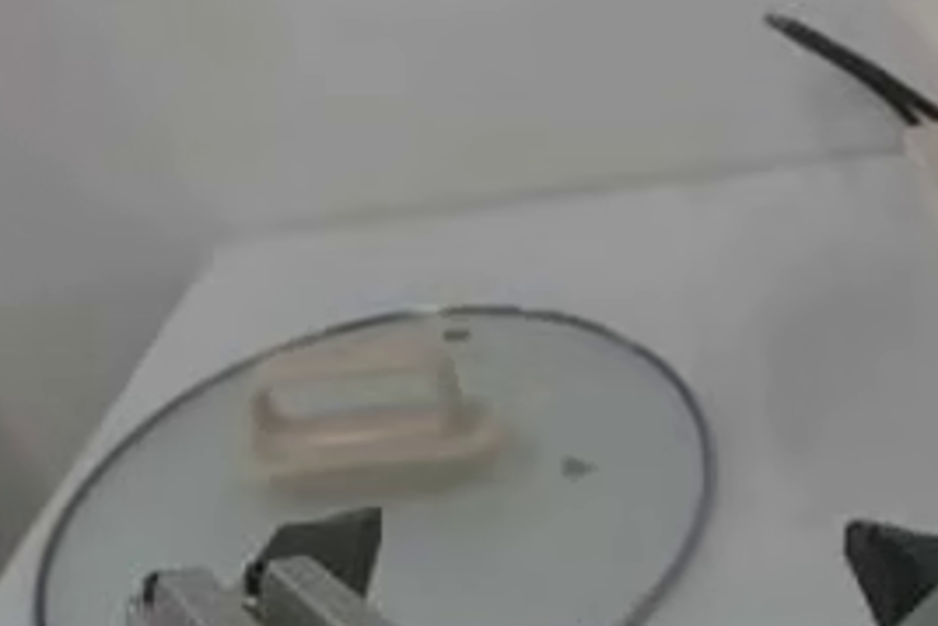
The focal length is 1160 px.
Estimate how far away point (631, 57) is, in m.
0.674
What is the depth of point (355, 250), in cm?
69.2
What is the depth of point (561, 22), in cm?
66.6
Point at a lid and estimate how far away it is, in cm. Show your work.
Location: (484, 417)
Edges: (44, 557), (709, 437)
Span in the image = √((709 − 44)² + (557 − 437)²) = 676 px
True span ≈ 28.4 cm
Distance from the camera = focal length × true span / span in the image = 1160 × 28.4 / 676 = 48.7 cm
